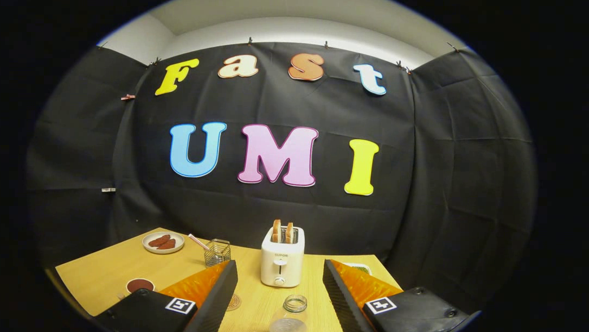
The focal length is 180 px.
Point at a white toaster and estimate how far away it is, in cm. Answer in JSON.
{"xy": [281, 255], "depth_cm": 44.3}
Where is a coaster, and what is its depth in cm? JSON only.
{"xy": [236, 301], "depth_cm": 37.6}
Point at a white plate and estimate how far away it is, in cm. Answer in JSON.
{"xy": [156, 235], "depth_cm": 67.0}
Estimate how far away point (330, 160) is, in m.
0.763
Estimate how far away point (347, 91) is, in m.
0.724
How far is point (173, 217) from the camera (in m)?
0.846
